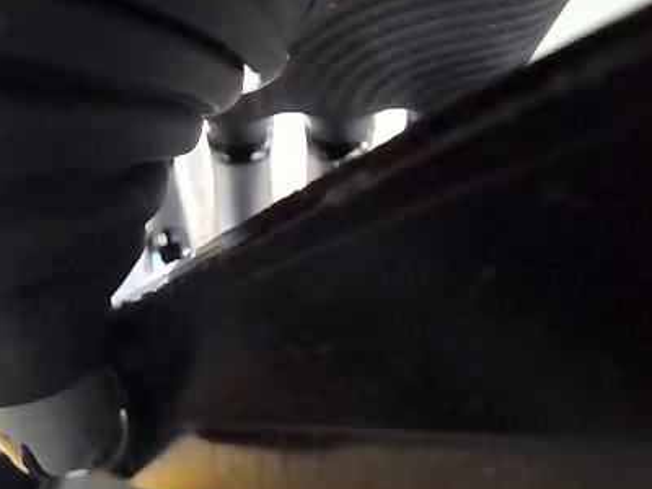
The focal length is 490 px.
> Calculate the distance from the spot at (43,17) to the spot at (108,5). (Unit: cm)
Roughly 0.5 centimetres in a straight line.
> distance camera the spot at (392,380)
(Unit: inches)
Roughly 2.4 inches.
